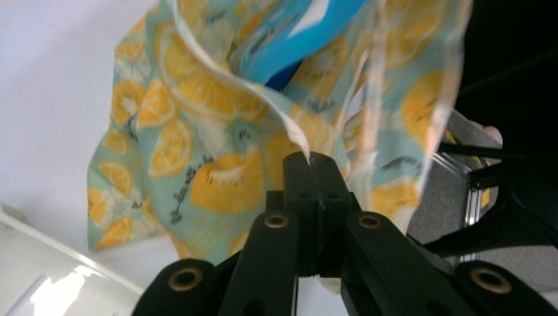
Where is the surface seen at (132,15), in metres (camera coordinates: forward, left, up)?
(0.332, 0.173, 0.168)

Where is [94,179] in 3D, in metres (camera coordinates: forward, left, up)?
(0.234, 0.153, -0.018)

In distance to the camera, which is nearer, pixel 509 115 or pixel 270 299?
pixel 270 299

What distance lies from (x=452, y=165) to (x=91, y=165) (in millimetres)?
1563

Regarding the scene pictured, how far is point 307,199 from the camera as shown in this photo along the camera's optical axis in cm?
8.0

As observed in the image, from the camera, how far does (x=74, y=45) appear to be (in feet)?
0.972

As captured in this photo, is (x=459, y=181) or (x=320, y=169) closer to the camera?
(x=320, y=169)

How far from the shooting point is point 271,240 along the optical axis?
65mm

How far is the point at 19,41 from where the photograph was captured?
0.915 feet

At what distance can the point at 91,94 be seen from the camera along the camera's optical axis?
0.285m

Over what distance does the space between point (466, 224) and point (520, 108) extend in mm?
588

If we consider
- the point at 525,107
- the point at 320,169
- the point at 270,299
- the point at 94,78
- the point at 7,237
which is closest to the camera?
the point at 270,299

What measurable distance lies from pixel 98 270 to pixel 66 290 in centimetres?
2.5

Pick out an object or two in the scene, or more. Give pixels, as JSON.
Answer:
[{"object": "blue packet", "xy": [296, 40]}]

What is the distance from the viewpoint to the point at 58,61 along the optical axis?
0.935ft

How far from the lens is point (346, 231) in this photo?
0.230ft

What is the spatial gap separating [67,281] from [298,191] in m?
0.241

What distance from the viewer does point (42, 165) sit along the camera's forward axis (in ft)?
0.818
